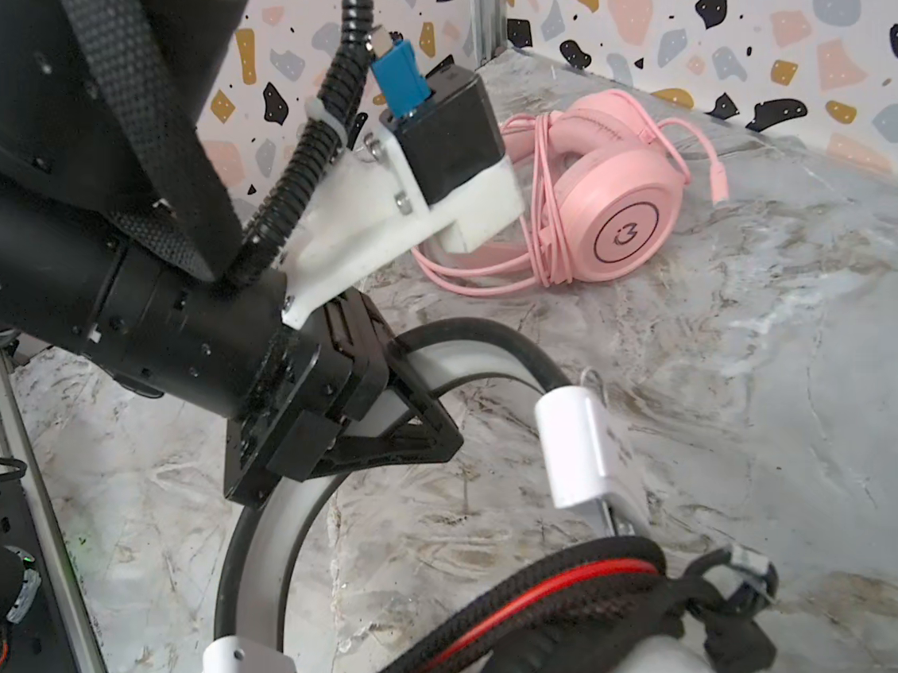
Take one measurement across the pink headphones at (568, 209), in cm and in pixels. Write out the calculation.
Physical size ≈ 14.2 cm
Edges: (542, 117), (588, 280)
Size in pixels = √((588 − 542)² + (280 − 117)²) = 169 px
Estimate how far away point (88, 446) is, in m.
0.472
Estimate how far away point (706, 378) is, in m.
0.387
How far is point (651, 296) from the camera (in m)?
0.437
